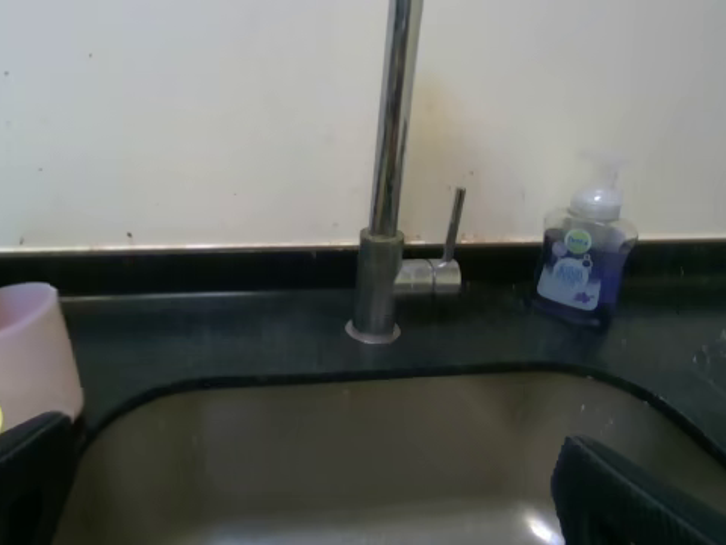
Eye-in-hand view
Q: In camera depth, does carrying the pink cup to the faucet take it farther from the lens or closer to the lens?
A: Farther
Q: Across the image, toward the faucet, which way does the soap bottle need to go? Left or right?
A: Left
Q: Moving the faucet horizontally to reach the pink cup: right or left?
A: Left
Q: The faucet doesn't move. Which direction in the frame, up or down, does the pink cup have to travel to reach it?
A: Up
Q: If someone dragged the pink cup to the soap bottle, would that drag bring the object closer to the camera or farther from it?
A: Farther
